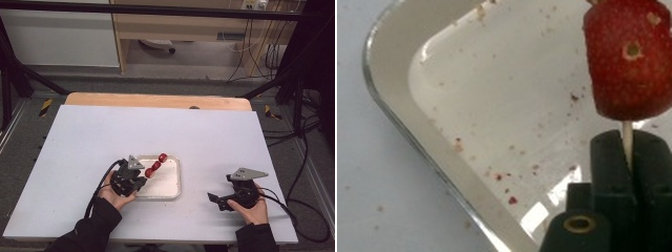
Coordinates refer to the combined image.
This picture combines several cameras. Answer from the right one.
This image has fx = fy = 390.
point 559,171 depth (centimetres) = 13.3
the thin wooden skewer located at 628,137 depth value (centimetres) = 9.0
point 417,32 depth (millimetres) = 159
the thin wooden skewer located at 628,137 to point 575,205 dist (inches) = 0.9
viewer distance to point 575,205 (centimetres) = 8.2
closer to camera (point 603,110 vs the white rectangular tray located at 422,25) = point 603,110
